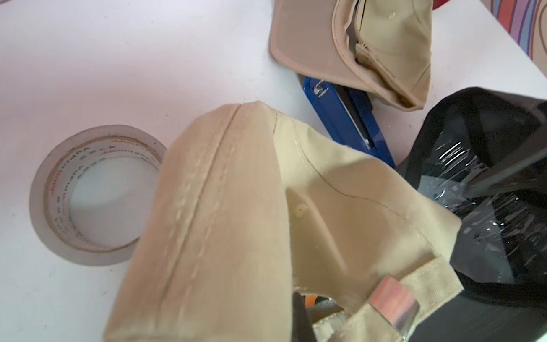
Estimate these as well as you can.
Input: Camera distance of the spot at pixel (x=485, y=203)? Roughly is fine.
Output: 35 cm.
Input: Which of the two, the spot at pixel (x=16, y=323) or the spot at pixel (x=476, y=220), is further from the camera?
Output: The spot at pixel (x=476, y=220).
Input: From the spot at pixel (x=263, y=69), how far is the spot at pixel (x=16, y=323)? Roughly is fine.
Output: 30 cm.
Input: Is distance camera to the spot at pixel (x=148, y=121) smaller than 10 cm? Yes or no?
Output: No.
Input: Distance of the spot at pixel (x=73, y=341) from the lens? Roughly is fine.
Output: 22 cm.
